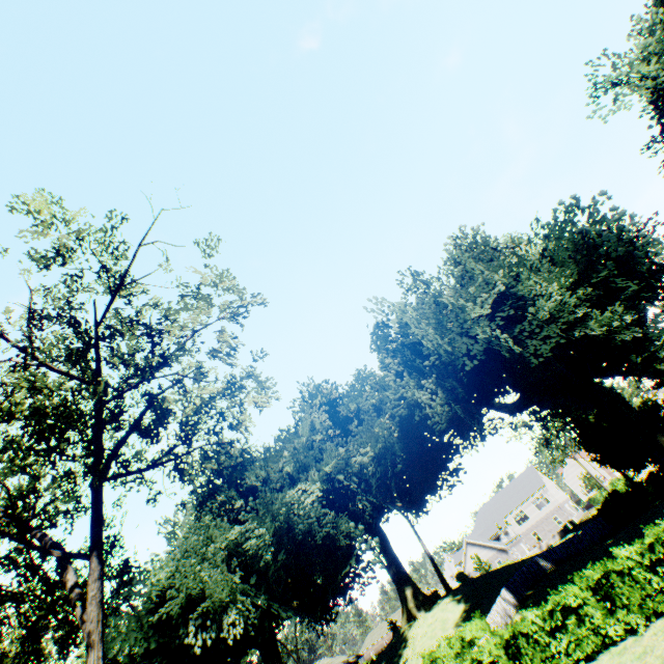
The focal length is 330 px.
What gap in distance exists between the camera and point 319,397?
47.2 meters

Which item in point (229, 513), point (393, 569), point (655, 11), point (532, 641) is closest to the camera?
point (532, 641)

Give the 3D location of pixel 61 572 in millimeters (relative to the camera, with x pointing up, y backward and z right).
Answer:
(-8919, -12328, -10036)

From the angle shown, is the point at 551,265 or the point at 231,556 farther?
the point at 231,556

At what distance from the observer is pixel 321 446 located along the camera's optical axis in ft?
123

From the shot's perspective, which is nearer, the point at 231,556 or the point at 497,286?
the point at 497,286

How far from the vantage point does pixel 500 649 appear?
13906mm

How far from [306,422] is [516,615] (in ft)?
77.2

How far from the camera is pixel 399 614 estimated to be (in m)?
76.1

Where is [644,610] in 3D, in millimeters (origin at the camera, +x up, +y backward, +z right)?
(-9577, -11414, 10754)

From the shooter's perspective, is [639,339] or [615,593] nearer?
[615,593]

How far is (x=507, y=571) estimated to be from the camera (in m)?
35.0

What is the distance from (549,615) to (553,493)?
210 ft

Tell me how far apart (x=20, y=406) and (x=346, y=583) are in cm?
2913

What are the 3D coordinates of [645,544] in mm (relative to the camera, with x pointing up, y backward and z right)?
(-7564, -11836, 11189)

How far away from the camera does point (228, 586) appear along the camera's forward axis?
26.2m

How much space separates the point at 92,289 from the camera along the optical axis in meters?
12.6

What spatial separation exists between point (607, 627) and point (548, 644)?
7.79 ft

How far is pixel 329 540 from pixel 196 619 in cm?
1114

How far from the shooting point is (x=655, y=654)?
31.8 feet

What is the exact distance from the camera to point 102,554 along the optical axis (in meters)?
11.9

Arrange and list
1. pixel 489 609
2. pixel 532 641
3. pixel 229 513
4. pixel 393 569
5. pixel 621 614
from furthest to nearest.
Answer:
pixel 393 569 → pixel 229 513 → pixel 489 609 → pixel 532 641 → pixel 621 614

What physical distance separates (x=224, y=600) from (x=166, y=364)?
2156cm
